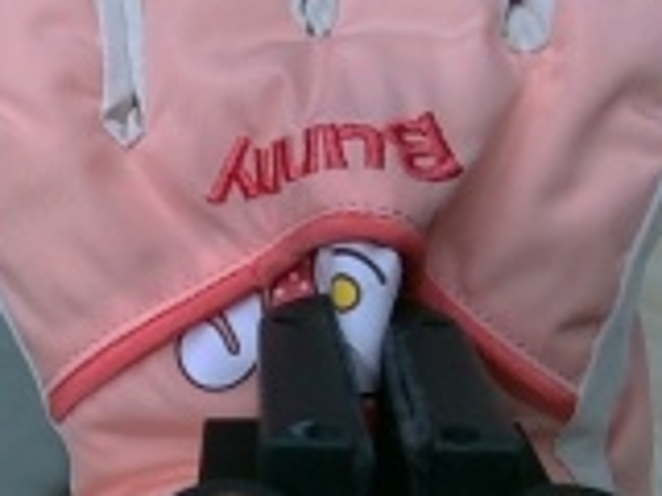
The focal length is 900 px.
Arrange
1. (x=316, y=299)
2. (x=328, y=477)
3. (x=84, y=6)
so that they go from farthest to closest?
(x=84, y=6)
(x=316, y=299)
(x=328, y=477)

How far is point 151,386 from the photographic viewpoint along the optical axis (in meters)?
0.11

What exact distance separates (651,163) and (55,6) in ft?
0.27

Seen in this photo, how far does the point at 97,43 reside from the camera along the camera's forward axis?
0.12 m

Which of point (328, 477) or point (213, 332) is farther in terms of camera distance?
point (213, 332)

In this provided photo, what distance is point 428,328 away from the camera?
10.0 cm

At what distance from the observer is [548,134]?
0.371ft

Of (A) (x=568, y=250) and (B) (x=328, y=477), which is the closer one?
(B) (x=328, y=477)

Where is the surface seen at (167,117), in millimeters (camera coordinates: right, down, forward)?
(-21, -16, 114)

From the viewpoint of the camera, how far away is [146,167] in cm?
11.4

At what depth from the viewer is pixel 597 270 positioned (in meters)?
0.12

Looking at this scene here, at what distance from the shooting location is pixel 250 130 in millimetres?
110

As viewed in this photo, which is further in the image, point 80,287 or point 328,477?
point 80,287

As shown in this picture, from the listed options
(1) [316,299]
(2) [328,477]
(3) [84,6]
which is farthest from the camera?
(3) [84,6]

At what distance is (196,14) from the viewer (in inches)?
4.59

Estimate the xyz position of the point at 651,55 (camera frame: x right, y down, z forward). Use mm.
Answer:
(40, -24, 117)

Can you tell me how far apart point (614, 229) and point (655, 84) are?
19 mm

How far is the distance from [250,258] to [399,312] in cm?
1.9

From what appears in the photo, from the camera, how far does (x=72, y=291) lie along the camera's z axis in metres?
0.11

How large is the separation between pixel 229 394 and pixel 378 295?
0.84 inches

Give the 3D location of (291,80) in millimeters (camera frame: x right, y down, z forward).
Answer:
(-5, -20, 110)

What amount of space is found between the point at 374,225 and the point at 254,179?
16 mm
